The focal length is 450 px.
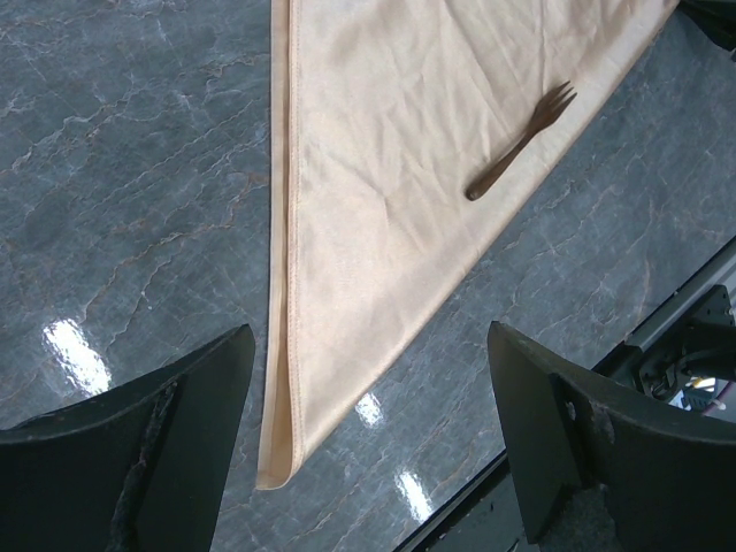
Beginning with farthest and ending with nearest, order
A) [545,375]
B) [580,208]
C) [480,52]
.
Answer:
[580,208] → [480,52] → [545,375]

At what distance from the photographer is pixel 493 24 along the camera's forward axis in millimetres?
392

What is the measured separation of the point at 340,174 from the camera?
329 mm

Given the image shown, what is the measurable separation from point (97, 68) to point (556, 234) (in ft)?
1.28

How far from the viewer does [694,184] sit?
545 mm

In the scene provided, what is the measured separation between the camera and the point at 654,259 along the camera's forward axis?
1.685ft

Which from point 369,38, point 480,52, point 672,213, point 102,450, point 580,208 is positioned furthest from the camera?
point 672,213

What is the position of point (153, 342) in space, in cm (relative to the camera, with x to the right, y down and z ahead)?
(-13.7, 4.0, 27.8)

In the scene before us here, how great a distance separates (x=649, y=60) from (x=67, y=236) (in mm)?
580

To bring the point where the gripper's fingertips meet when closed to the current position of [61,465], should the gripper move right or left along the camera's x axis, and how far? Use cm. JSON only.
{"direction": "left", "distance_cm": 3.9}

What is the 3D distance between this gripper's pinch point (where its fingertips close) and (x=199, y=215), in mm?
187

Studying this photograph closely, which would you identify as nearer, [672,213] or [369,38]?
[369,38]

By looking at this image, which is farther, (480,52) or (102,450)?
(480,52)

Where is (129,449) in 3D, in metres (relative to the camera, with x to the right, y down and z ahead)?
(-0.041, 0.028, 0.074)

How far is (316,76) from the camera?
0.32 metres

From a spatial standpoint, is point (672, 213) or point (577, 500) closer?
point (577, 500)

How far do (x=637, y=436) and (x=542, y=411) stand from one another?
0.04 meters

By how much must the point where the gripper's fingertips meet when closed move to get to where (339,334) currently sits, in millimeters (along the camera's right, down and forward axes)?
(-24, 23, 186)

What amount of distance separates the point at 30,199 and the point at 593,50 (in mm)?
499

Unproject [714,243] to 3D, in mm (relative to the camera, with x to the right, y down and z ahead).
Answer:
(436, -45, 571)

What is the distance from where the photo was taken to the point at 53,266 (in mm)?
253

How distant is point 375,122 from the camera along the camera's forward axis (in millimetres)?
342

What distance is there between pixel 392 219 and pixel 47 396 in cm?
25.0

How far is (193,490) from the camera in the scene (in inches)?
3.95

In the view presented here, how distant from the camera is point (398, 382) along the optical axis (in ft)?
1.19

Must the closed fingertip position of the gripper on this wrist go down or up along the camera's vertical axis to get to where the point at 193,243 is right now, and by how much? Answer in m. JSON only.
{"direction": "up", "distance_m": 0.041}

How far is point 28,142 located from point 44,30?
0.206 feet
